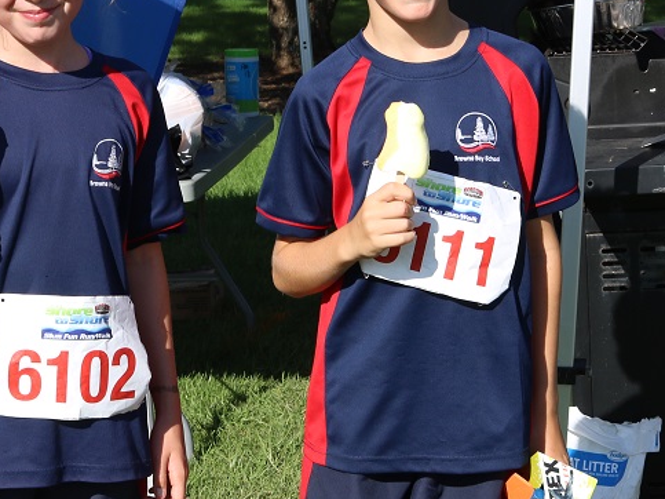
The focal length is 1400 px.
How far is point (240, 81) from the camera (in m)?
5.816
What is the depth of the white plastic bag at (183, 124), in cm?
463.7
